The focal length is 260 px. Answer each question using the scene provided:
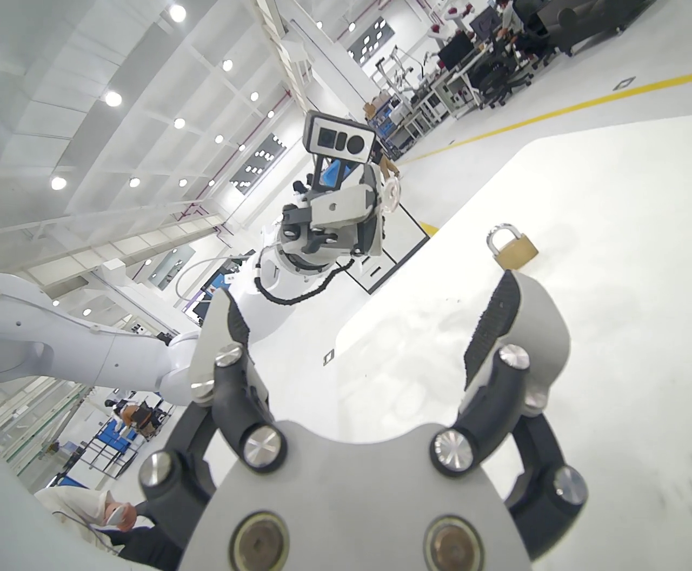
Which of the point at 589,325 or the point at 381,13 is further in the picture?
the point at 381,13

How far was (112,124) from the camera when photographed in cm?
312.2

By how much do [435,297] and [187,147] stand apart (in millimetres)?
5795

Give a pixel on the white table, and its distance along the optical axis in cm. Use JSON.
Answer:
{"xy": [606, 226], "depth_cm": 25.4}

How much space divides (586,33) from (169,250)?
273.80 inches

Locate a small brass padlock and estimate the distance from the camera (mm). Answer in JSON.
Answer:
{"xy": [512, 246], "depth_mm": 302}

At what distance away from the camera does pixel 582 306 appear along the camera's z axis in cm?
22.0

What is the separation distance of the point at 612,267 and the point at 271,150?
21.170 ft

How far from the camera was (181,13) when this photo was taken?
2778mm

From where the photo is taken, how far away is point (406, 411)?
11.61 inches

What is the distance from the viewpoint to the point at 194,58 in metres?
3.510

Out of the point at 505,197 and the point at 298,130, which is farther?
the point at 298,130

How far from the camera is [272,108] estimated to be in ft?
18.611

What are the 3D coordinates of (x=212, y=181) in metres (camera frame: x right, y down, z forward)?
(-2.914, -1.908, 5.618)

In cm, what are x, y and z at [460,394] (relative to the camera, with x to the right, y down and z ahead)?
(11.8, 13.0, 25.7)

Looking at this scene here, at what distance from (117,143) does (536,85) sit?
5561mm

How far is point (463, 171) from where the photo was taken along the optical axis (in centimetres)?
274.0

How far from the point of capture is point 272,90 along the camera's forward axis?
560.1 centimetres

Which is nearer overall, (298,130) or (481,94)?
(481,94)
